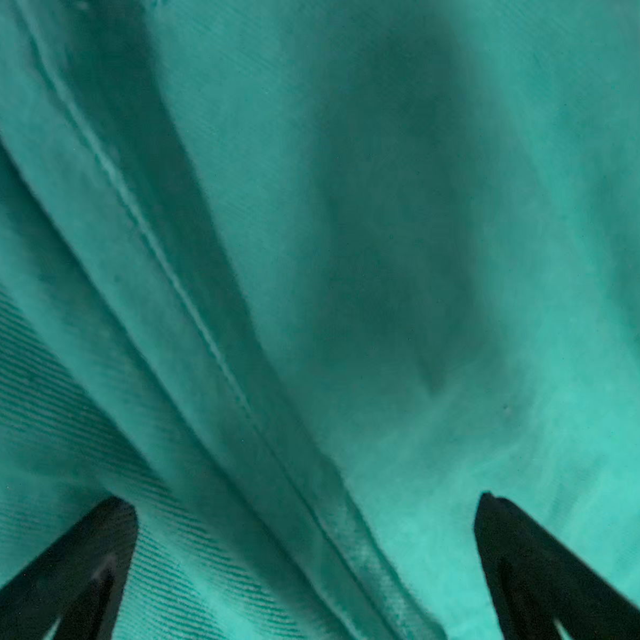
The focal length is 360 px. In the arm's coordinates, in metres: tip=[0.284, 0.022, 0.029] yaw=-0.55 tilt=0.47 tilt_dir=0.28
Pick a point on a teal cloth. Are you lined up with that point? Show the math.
Teal cloth: pixel (257, 265)
Where the gripper would land: (292, 488)
Error right in the image ~ -0.010 m
Error up in the image ~ 0.062 m
Image right, in the arm's axes = (cos(yaw), sin(yaw)) = (cos(-0.55), sin(-0.55)) = (0.853, -0.523)
Image up, in the arm's axes = (-sin(yaw), cos(yaw)) = (0.523, 0.853)
Move = error right * image right + error up * image up = -0.010 * (0.853, -0.523) + 0.062 * (0.523, 0.853) = (0.024, 0.058) m
Goal = tip + move = (0.284, 0.022) + (0.024, 0.058) = (0.308, 0.080) m
Length of the move = sqrt(0.024**2 + 0.058**2) = 0.063 m
Lined up (within 0.02 m)? 0.063 >= 0.02, so no
